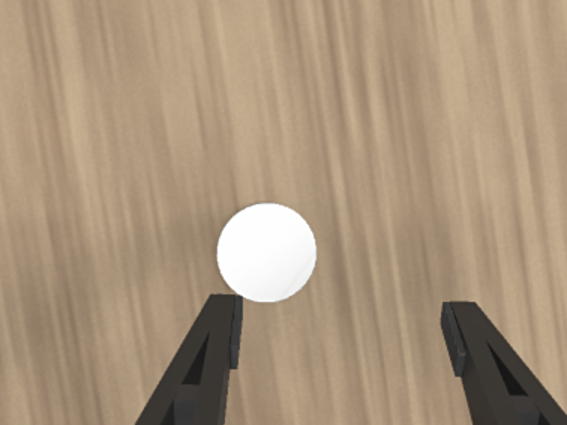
What's the camera's distance to the coin at pixel (266, 253), in meters?
=> 0.186
Less than 0.4 m between the lens and point (258, 226)? Yes or no?
=> yes
How far is point (405, 373) from me, looking through this camera, in meters?
=> 0.195
Estimate the distance between the camera and point (414, 138). I need it in meters.
=> 0.190
What distance separates point (138, 328) from the camera, in meters?
=> 0.186
Where along the depth axis is point (260, 382), counting from the camera, in meters?
=> 0.191
